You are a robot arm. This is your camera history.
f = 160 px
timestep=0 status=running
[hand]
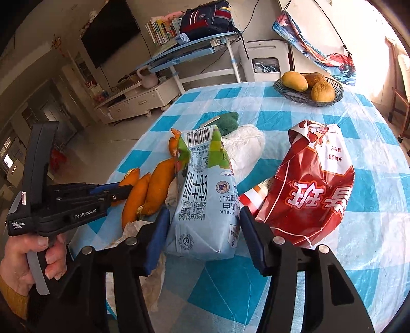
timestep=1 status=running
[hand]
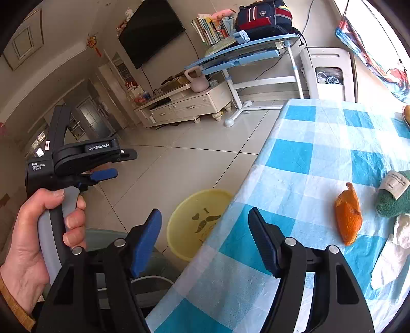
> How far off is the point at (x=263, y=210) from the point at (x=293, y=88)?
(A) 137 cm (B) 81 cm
(A)
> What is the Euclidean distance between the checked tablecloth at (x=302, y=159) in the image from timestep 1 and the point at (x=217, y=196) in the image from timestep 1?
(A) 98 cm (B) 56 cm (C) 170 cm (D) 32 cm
(D)
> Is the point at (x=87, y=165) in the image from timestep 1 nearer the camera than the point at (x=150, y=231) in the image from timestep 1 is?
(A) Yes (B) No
(B)
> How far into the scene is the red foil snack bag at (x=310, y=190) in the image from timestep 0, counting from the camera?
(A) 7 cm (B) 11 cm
(B)
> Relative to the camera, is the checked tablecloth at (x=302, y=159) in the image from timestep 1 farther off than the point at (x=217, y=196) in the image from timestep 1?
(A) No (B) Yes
(A)
